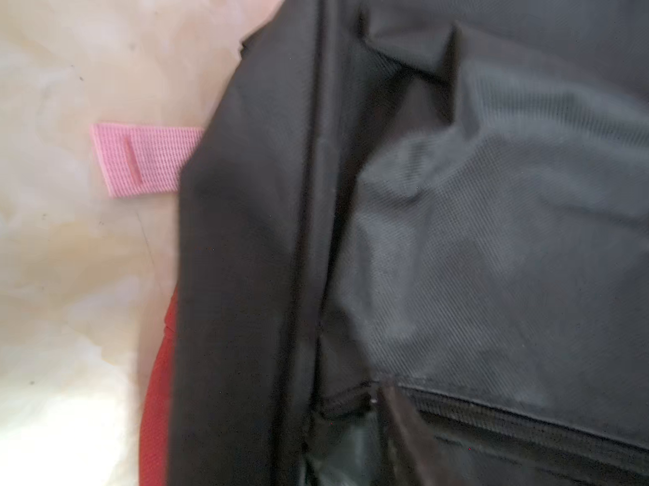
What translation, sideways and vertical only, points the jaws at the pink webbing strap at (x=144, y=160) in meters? 0.071 meters to the left; 0.064 meters up
